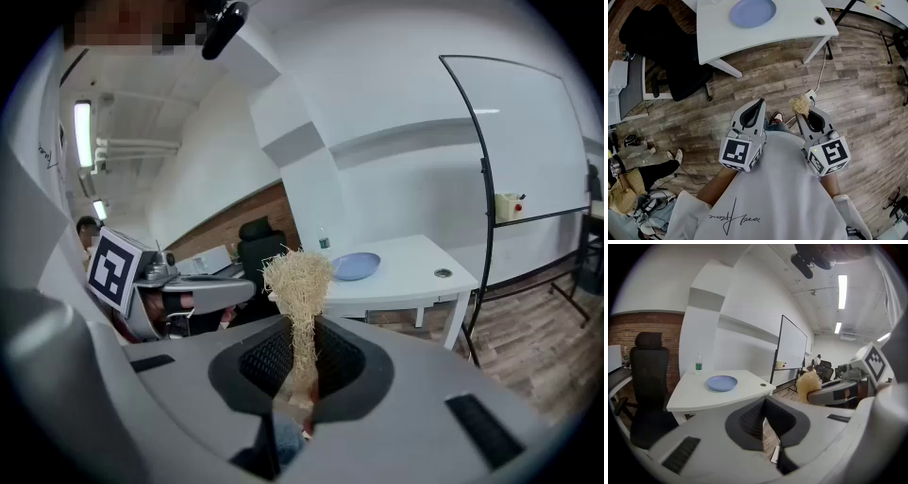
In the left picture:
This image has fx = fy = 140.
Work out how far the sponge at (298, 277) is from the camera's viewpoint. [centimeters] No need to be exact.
11 cm
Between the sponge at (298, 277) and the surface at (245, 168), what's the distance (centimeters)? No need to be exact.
145 cm
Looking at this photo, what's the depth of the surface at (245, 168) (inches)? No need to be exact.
48 in
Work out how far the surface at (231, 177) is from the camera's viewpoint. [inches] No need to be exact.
52 in
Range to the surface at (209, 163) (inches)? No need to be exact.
55 in
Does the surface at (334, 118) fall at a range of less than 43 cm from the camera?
No
